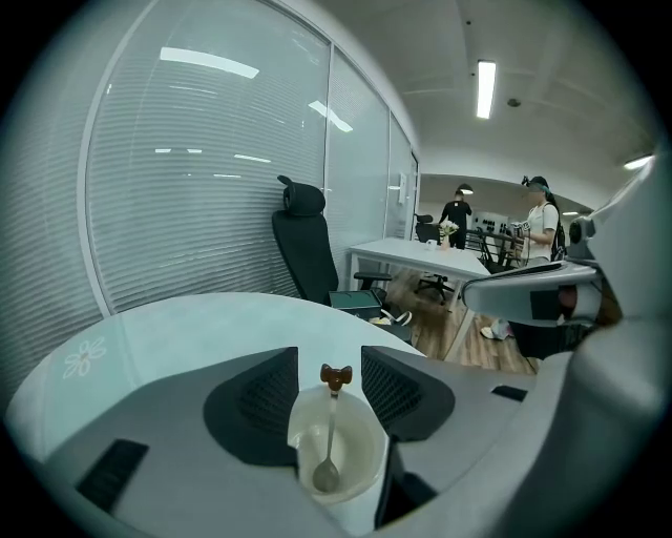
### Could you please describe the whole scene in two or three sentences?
This is a wide-angle view of a bright office with glass partitions and blinds along the left side. A gripper is in the foreground over a pale, rounded table, with a white desk and chairs beyond it. Two people are standing in the background on the right.

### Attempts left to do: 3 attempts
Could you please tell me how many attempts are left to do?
3 attempts

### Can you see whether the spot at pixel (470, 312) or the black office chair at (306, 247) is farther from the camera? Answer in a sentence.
The spot at pixel (470, 312) is the farther one.

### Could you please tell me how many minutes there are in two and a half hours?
There are 150 minutes in two and a half hours.

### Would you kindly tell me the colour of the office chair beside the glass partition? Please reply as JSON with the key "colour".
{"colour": "black"}

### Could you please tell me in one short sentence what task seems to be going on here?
The gripper seems to be placing a spoon into a cup or taking it out.

